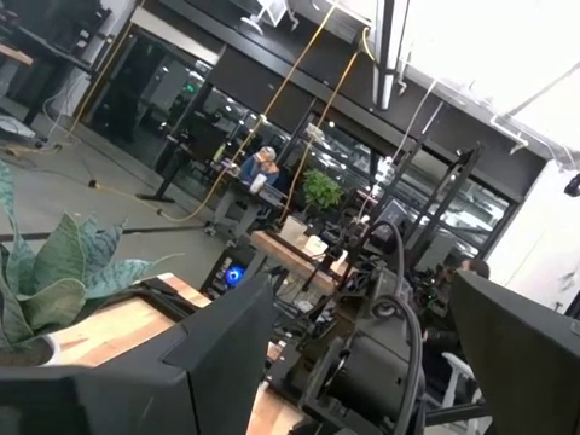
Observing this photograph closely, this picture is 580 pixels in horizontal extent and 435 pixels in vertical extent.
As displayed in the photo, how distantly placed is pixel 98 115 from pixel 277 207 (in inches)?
105.44

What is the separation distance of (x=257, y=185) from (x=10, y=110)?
2.506 meters

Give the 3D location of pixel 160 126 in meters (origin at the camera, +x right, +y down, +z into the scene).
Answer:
(-1.542, -1.091, 4.830)

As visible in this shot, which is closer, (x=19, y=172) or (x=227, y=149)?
(x=19, y=172)

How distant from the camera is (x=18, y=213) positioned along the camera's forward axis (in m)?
2.709

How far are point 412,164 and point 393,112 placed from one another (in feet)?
2.174

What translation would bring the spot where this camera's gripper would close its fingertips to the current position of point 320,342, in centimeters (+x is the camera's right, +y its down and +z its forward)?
(3.8, 21.1, 61.0)

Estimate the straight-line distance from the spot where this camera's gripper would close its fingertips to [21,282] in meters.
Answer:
0.412

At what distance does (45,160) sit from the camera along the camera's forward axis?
3904 mm

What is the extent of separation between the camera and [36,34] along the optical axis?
3.710m

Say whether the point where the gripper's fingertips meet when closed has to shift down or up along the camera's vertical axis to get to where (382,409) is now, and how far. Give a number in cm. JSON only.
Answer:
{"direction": "down", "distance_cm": 10.5}

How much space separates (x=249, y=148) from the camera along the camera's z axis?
15.201ft

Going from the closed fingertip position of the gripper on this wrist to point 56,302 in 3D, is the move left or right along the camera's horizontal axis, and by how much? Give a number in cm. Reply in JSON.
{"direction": "left", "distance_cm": 23.5}

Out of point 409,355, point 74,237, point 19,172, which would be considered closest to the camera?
point 409,355

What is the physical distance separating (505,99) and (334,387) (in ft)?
14.961

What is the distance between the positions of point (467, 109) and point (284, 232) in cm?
324.3

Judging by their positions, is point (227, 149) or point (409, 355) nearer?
point (409, 355)

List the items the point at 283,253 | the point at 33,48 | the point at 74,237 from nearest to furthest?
the point at 74,237 → the point at 283,253 → the point at 33,48

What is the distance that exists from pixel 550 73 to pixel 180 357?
417.0cm

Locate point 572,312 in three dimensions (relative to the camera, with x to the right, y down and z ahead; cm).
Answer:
(51.7, 17.4, 66.8)

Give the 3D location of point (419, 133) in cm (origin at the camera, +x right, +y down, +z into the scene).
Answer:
(153.9, -99.4, 452.0)

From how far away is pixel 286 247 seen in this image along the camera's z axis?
86.34 inches

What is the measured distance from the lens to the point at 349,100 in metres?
4.603

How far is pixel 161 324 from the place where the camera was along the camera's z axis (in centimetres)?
77.1

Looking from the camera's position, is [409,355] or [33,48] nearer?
[409,355]

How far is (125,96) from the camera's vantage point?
489.6 centimetres

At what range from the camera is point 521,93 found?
373.5 cm
